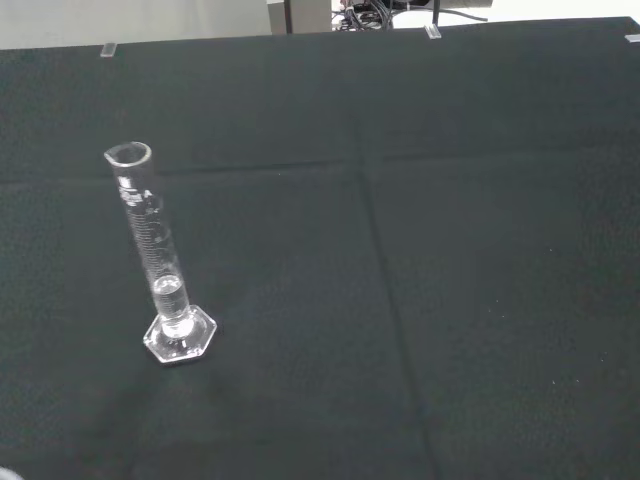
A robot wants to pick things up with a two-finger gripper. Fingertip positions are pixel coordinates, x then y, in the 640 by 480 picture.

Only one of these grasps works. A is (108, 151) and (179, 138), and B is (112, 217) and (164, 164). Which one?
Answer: B

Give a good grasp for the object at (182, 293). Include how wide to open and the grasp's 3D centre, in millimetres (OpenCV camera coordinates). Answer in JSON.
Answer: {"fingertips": [[101, 200], [175, 182]], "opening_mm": 50, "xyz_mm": [-127, -34, 425]}

